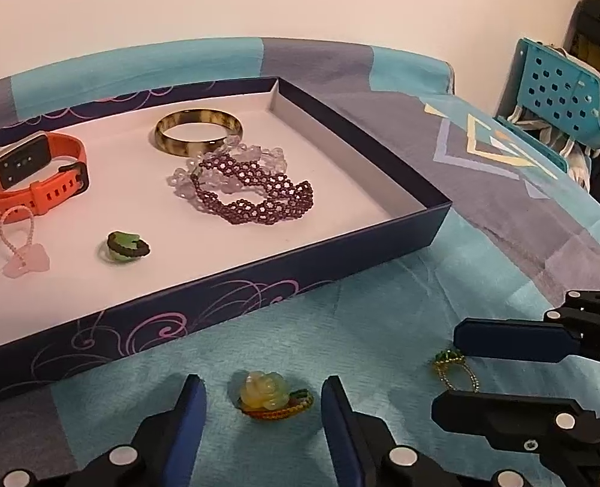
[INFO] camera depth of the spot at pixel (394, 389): 13.3cm
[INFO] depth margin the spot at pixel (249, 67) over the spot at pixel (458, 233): 14.0cm
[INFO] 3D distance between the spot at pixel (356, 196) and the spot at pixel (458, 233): 6.9cm
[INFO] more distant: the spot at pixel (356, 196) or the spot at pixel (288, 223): the spot at pixel (356, 196)
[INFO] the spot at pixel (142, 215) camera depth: 17.7cm
